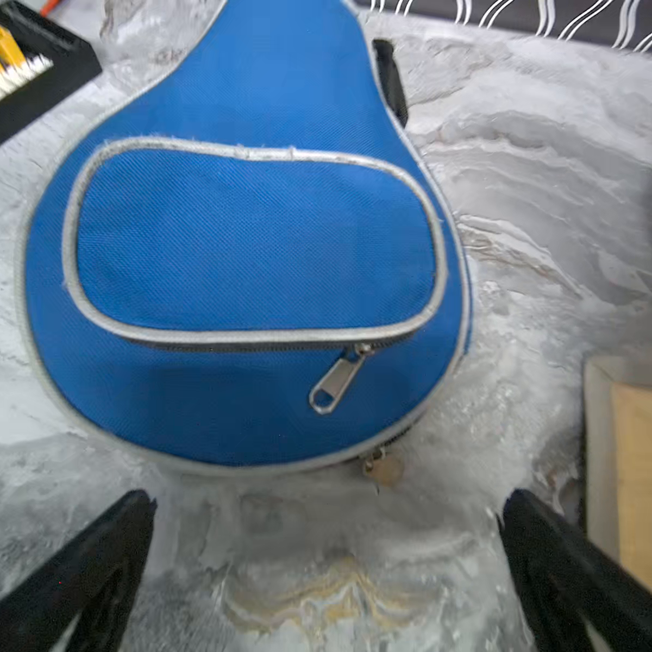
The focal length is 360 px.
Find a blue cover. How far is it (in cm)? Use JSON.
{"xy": [246, 254], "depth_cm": 14.1}
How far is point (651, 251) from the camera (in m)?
0.23
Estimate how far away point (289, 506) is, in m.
0.15
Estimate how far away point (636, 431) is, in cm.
16.8
